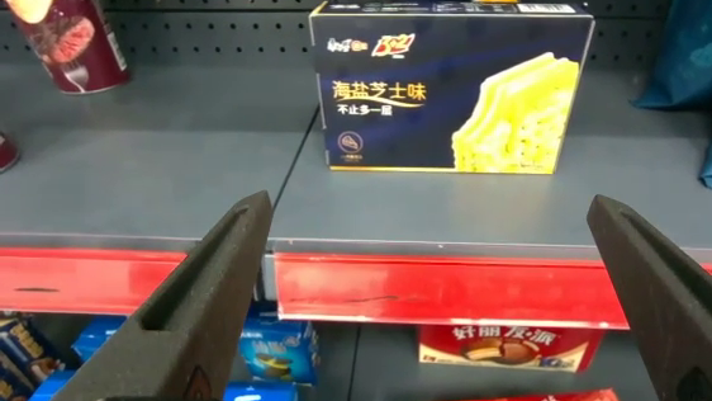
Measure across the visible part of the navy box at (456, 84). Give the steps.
True span ≈ 17.0 cm
Edge pixels: (317, 81), (578, 87)
Apparent span = √((578 − 317)² + (87 − 81)²) = 261 px
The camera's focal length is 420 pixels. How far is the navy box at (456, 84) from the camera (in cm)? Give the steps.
Distance from the camera = focal length × true span ÷ apparent span = 420 × 17.0 ÷ 261 = 27.4 cm
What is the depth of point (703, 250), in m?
0.25
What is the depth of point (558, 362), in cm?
64.7
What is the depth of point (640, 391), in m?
0.63
